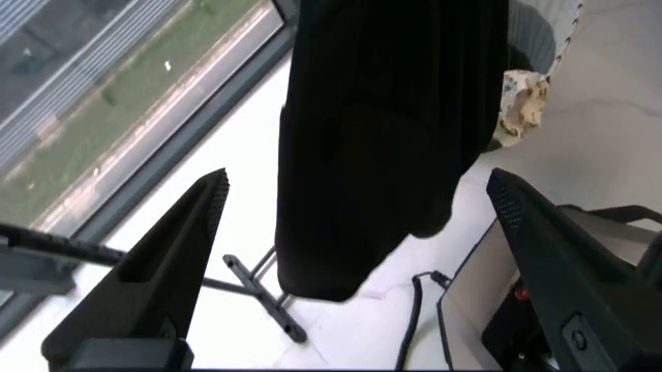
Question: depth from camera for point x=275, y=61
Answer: 1435 millimeters.

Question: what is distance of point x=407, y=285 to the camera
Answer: 985 millimeters.

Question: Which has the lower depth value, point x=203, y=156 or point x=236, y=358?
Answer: Point x=236, y=358.

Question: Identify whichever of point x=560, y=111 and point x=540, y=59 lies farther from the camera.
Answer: Point x=560, y=111.

